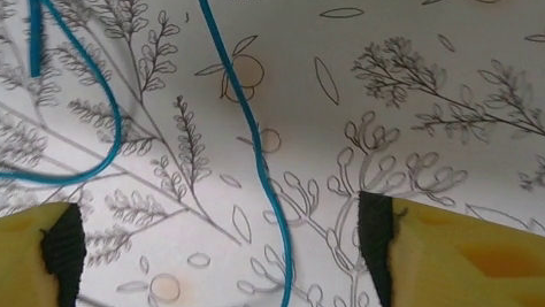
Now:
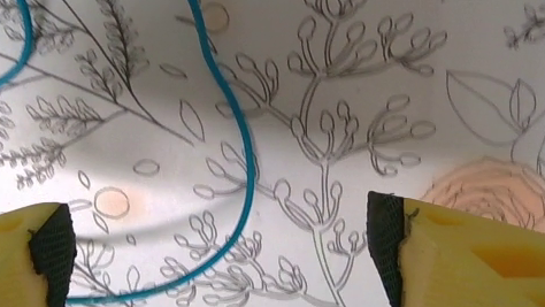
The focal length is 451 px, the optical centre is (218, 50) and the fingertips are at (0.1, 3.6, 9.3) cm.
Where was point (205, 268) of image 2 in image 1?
out of view
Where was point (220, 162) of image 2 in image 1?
[262, 263]
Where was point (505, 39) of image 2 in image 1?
[519, 182]
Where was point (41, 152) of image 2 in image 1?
[112, 236]
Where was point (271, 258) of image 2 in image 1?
out of view
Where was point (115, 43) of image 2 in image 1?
[185, 153]
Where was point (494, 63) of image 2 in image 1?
[510, 202]
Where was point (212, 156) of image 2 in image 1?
[256, 257]
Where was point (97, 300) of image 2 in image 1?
out of view
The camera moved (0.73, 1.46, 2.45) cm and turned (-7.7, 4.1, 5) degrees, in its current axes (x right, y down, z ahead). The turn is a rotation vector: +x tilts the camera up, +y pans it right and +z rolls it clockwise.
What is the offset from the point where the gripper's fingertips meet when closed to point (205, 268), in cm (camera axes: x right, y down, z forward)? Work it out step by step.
Same point in image 1: out of view, so can't triangulate
Estimated depth ≈ 12.0 cm
Right of the camera = (x − centre x) × depth / focal length = (205 − 218) × 12.0 / 451 = -0.3 cm
Down from the camera = (y − centre y) × depth / focal length = (268 − 50) × 12.0 / 451 = 5.8 cm
Offset = (right, down, depth) − fingertips = (-0.3, 5.8, 12.0) − (0.1, 3.6, 9.3) = (-0.4, 2.2, 2.7) cm
Would closing now pinch that exact spot? no
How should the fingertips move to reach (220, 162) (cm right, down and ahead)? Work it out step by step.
Same point in image 1: (262, 263)
Lens distortion: small
Corrected for the turn = (262, 263) rotated by (7.7, -4.1, -5) degrees = (243, 189)
Disparity in y = 189 − 162 = 27 px
Pixels from centre = 189 − 50 = 139 px
Depth = (focal length × move down − pixels from centre × move ahead) / disparity = (451 × 1.46 − 139 × 2.45) / 27 = (658.46 − 340.55) / 27 = 317.91 / 27 = 11.8 cm
Right of the camera = (x − centre x) × depth / focal length = (220 − 218) × 11.8 / 451 = 0.1 cm
Down from the camera = (y − centre y) × depth / focal length = (162 − 50) × 11.8 / 451 = 2.9 cm
Offset = (right, down, depth) − fingertips = (0.1, 2.9, 11.8) − (0.1, 3.6, 9.3) = (0.0, -0.7, 2.5) cm
Would closing now pinch that exact spot? no
